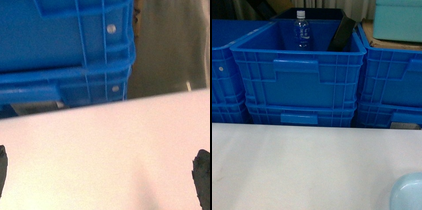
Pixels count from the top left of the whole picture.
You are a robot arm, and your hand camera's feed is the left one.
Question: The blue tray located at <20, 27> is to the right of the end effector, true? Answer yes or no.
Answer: no

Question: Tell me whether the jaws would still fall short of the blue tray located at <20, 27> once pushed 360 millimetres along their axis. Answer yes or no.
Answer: no

